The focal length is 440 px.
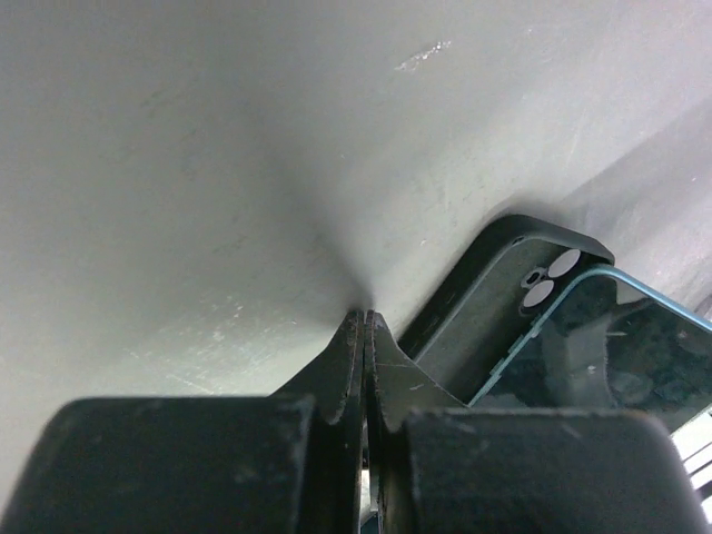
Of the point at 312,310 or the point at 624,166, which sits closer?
the point at 312,310

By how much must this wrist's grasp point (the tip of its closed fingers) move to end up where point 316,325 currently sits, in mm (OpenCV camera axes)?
(-16, 0, -6)

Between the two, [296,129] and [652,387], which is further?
[652,387]

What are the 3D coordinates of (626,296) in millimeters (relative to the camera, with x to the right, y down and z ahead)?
(109, 12, 177)

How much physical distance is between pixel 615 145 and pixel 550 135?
40 millimetres

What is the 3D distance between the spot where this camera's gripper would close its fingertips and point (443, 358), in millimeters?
57

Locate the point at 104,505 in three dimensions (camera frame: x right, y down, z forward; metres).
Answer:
(-0.018, 0.017, 0.030)

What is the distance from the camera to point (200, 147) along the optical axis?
8.4 centimetres

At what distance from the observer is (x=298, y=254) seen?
117 mm

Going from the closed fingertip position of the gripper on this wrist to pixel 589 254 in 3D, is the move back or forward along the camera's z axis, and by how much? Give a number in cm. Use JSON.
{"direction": "forward", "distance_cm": 3.0}

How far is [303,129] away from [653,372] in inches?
6.72

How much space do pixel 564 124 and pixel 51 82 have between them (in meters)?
0.129

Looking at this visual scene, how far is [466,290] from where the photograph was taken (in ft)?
0.510

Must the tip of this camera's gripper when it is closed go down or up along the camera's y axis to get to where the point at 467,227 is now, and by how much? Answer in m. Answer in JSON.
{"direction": "up", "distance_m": 0.033}

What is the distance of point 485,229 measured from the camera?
0.496 feet

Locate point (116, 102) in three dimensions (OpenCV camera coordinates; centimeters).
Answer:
(-4.1, -2.8, 7.2)

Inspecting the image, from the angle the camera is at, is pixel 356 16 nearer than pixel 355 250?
Yes

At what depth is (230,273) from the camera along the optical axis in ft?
0.362

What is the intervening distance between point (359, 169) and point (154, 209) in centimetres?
4.7

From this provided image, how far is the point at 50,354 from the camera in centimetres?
10.1

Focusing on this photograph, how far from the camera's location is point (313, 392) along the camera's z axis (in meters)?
0.081

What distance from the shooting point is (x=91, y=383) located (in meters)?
0.113

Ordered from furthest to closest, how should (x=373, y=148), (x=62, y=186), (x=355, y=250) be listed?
(x=355, y=250), (x=373, y=148), (x=62, y=186)

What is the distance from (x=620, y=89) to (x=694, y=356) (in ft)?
0.352

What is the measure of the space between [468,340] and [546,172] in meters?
0.081

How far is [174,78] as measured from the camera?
0.074 metres

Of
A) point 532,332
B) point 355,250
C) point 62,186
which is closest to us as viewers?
point 62,186
